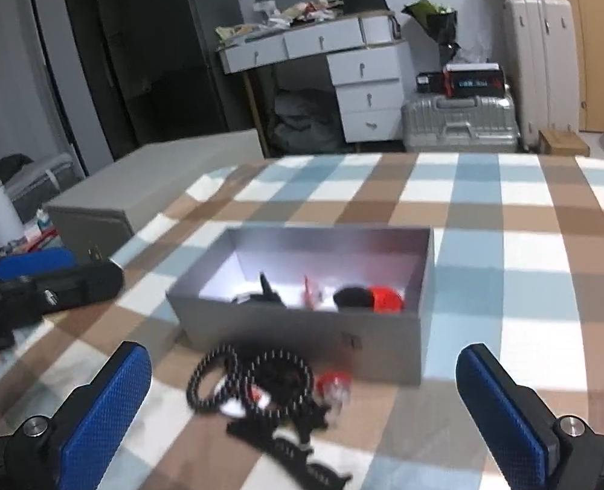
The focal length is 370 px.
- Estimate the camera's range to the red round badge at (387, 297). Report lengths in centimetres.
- 29.0 centimeters
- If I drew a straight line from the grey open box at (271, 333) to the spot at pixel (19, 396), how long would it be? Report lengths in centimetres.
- 28.1 centimeters
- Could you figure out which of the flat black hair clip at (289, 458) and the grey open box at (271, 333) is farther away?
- the grey open box
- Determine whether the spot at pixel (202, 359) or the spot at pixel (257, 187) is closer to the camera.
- the spot at pixel (202, 359)
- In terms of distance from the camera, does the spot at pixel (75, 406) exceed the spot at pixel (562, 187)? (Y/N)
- N
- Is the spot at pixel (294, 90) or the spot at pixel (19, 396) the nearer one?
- the spot at pixel (19, 396)
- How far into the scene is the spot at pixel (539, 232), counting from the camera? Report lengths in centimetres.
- 32.1 centimeters
